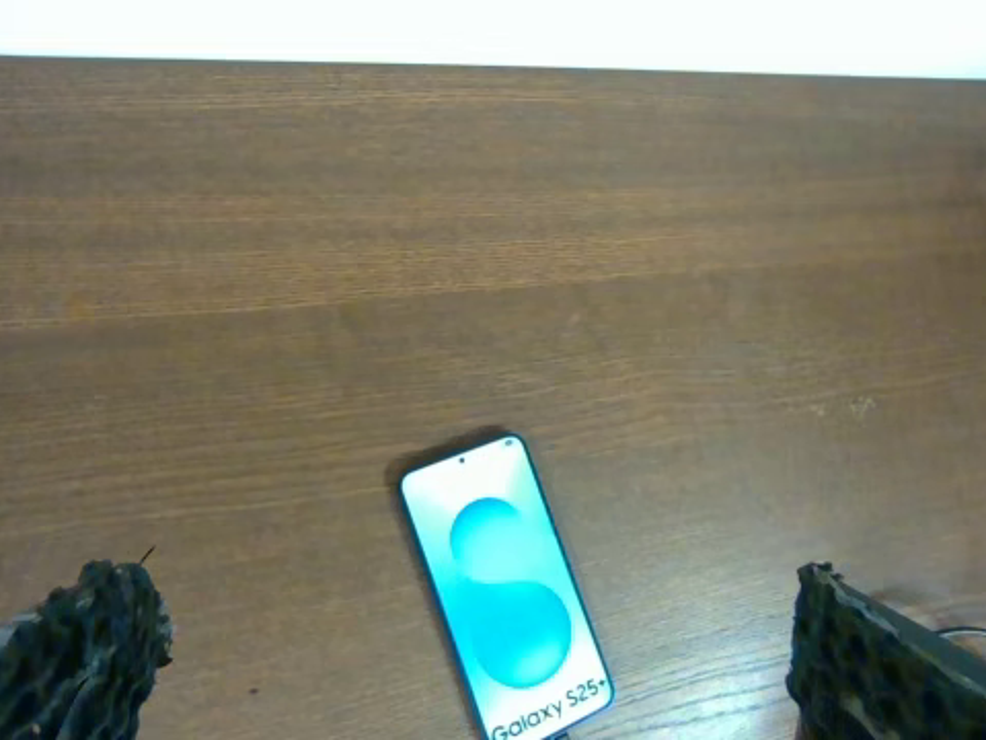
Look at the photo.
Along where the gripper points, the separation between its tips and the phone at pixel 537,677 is 0.175 m.
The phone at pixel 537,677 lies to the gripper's right.
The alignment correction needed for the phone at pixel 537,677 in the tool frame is 0.025 m to the right and 0.229 m down.
